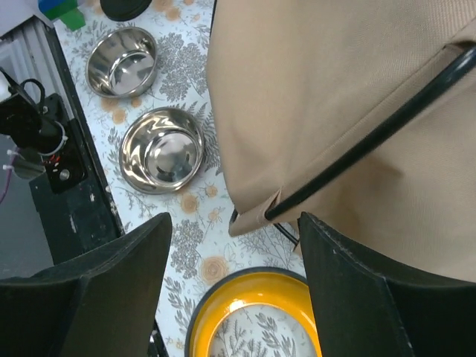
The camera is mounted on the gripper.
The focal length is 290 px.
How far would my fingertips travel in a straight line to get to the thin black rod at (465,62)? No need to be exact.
11 centimetres.
